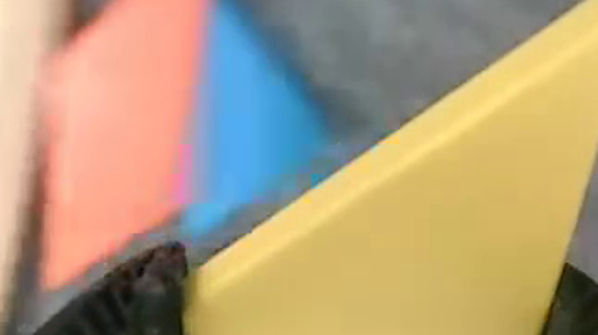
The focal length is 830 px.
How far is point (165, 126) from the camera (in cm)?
14.7
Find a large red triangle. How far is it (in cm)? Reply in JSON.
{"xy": [119, 87], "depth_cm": 14.5}
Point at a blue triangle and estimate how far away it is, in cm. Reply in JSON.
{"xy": [258, 134], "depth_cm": 14.8}
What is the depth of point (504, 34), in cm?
15.0
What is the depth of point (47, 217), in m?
0.16
